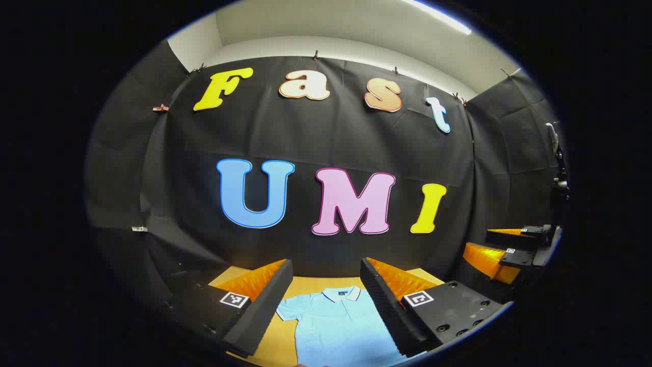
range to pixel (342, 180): 66.6 centimetres.
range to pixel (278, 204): 62.9 centimetres.
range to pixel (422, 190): 73.5 centimetres.
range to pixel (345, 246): 70.9 centimetres.
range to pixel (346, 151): 67.1 centimetres.
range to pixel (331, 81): 67.9 centimetres.
